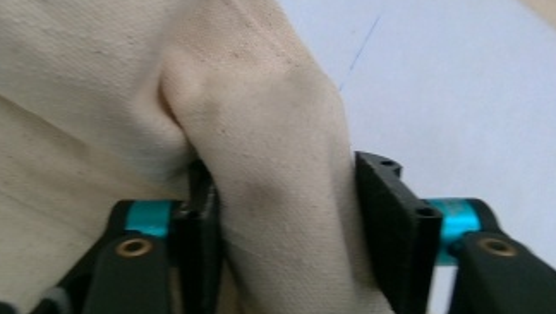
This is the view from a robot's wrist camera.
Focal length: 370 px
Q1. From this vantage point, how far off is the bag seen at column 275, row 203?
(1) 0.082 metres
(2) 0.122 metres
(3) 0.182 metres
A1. 1

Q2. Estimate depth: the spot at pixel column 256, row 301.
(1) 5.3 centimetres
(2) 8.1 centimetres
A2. 2

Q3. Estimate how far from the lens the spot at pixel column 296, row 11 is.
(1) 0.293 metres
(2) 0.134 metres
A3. 2

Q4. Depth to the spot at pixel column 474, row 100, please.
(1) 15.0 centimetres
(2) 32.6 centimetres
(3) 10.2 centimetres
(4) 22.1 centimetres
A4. 1

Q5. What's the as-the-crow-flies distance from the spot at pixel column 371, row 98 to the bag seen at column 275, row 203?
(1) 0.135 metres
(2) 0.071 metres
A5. 2

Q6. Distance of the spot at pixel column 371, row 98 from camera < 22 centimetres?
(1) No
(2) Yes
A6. 2

